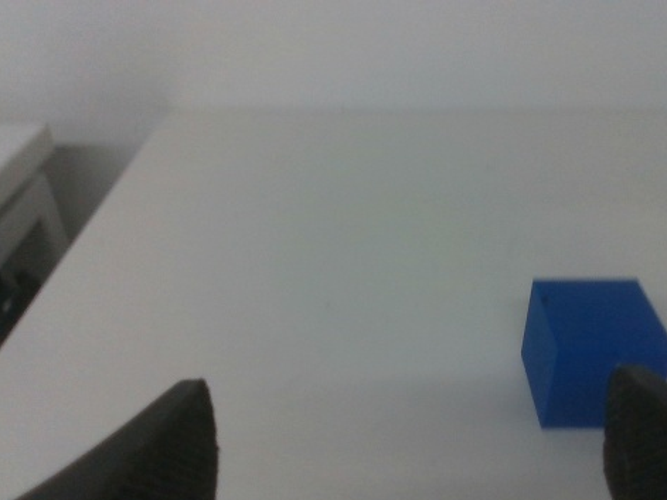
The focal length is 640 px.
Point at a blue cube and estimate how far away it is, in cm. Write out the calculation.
Location: (595, 330)
Edges: (596, 281), (599, 425)
Apparent size = √((599 − 596)² + (425 − 281)²) = 144 px
Actual size ≈ 6.6 cm
Distance from the camera = focal length × actual size ÷ apparent size = 640 × 6.6 ÷ 144 = 29.3 cm
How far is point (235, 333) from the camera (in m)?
0.352
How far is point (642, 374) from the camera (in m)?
0.111
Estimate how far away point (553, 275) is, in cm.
39.6
